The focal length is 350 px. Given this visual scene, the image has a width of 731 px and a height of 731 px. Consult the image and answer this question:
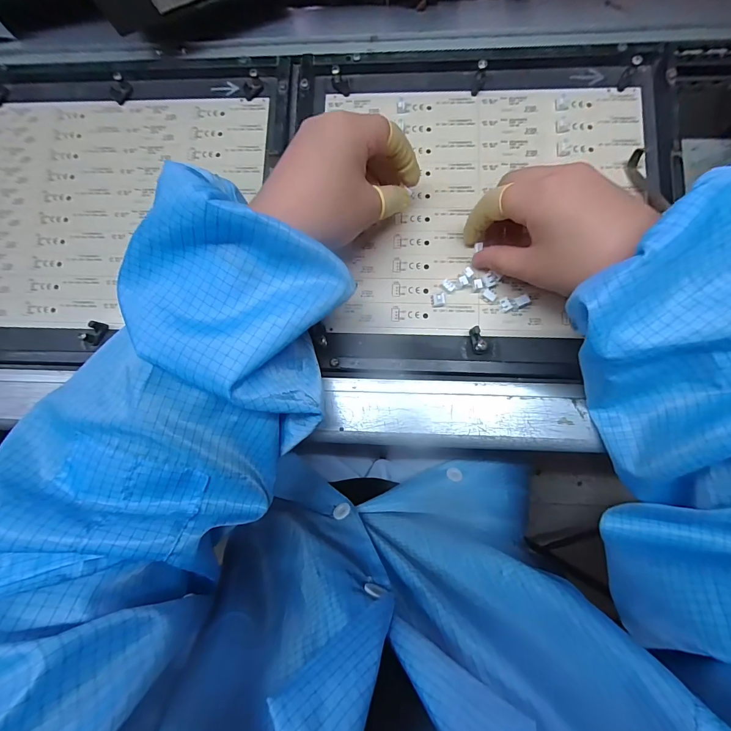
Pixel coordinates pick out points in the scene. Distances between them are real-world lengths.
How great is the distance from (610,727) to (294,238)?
11.32 inches

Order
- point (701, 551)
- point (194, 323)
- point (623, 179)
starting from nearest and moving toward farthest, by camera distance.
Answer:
point (194, 323) → point (701, 551) → point (623, 179)

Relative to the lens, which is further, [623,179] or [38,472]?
[623,179]

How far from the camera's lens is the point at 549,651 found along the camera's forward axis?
208 millimetres

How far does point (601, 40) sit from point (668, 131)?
9.2cm

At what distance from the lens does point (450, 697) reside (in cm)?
17.8

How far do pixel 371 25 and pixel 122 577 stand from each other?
0.440 meters

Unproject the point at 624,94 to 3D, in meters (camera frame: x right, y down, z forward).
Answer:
(0.211, -0.221, 0.284)

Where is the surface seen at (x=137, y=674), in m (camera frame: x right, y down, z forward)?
(-0.099, 0.134, 0.150)

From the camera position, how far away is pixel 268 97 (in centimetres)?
30.4

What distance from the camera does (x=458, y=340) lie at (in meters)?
0.271

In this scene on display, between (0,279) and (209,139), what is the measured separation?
0.704 ft

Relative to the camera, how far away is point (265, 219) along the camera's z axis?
16.3cm

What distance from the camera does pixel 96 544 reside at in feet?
0.567

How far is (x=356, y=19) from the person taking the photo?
30.1cm

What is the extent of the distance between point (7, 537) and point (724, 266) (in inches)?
14.38

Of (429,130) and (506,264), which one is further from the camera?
(429,130)

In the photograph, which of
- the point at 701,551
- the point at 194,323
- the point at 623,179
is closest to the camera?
the point at 194,323

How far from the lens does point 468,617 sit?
0.237m

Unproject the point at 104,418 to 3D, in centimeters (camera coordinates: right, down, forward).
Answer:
(-14.6, 3.0, 19.5)

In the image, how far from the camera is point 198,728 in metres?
0.159

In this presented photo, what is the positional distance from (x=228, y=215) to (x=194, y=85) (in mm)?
249

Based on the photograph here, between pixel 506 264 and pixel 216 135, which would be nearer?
pixel 506 264
